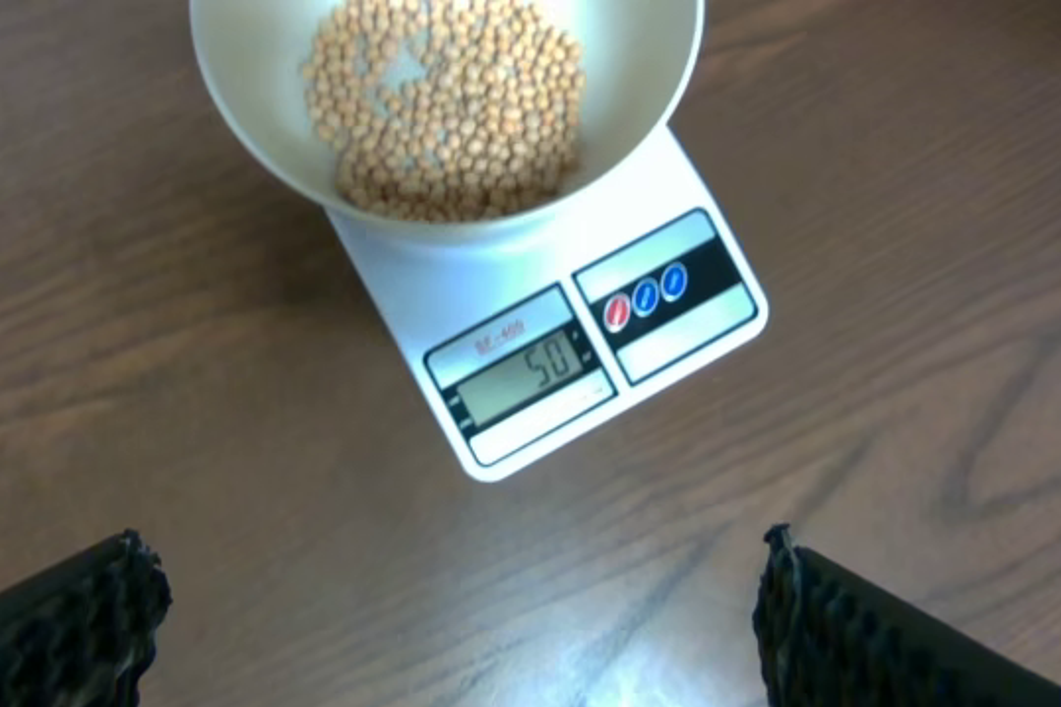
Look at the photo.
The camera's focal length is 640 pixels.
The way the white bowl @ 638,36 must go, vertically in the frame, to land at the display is down.
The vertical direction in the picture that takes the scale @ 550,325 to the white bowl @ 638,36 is up.
